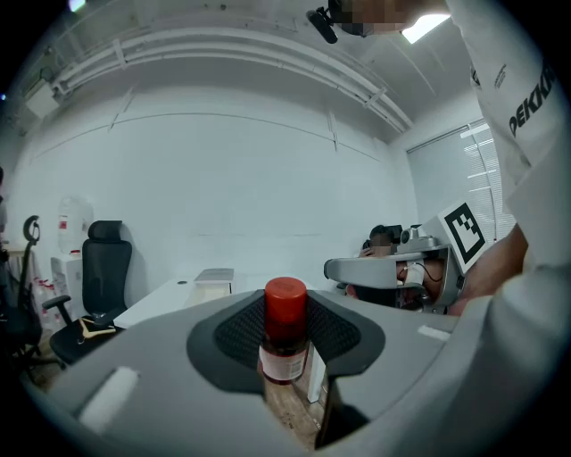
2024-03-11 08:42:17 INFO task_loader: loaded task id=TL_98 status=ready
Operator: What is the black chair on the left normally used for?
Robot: It is normally used for sitting on, such as at a desk.
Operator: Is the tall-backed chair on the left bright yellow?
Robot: No, it's black.
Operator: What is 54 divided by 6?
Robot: 54 divided by 6 is 9.
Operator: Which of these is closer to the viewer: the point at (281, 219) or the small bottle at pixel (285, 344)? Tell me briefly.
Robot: That would be the small bottle at pixel (285, 344).
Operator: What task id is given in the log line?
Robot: The task id is TL_98.
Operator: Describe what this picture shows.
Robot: A gripper holds a small bottle with a red cap in a white-walled room, with an office chair on the left and a person partly visible on the right.
